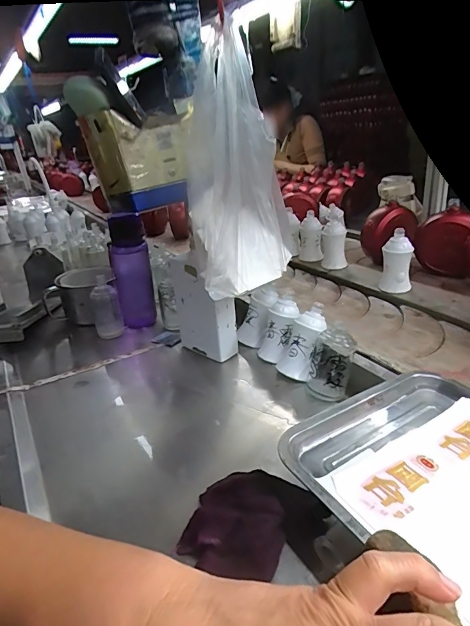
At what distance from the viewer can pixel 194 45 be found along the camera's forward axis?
0.617 meters

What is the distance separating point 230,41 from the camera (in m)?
0.484

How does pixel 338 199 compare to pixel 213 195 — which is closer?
pixel 213 195

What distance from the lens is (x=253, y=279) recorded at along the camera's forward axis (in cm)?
55.8

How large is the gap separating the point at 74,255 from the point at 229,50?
2.832ft

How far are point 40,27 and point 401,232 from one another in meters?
1.532

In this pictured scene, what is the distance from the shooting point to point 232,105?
485 millimetres

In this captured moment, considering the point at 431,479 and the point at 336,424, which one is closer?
the point at 431,479

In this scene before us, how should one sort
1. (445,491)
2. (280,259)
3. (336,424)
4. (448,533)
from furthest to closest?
(280,259), (336,424), (445,491), (448,533)

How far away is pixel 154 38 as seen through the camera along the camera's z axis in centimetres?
57.3

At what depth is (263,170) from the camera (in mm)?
543

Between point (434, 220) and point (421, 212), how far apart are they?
0.332 m

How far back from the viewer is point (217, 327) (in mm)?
650

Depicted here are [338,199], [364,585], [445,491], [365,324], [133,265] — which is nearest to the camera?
[364,585]

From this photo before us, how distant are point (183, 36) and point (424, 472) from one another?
65.5 centimetres

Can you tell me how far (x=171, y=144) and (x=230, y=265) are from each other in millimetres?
214

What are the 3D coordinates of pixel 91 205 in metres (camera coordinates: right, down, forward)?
(-0.903, -0.677, 2.498)

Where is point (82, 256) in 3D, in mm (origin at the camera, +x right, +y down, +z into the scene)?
(-413, -152, 1081)

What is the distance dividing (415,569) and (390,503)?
189 mm

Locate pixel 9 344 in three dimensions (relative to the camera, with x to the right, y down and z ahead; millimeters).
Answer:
(-442, 62, 781)

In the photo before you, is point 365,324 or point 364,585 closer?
point 364,585

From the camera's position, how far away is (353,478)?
0.373 meters

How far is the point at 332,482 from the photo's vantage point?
371 millimetres
